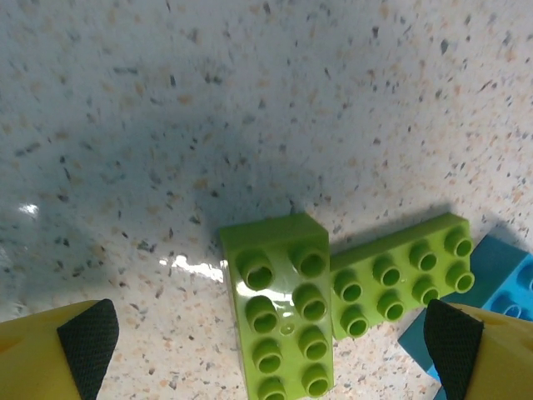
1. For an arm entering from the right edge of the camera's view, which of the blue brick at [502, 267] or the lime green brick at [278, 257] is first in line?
the blue brick
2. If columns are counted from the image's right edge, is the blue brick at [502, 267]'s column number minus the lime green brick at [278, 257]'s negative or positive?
negative
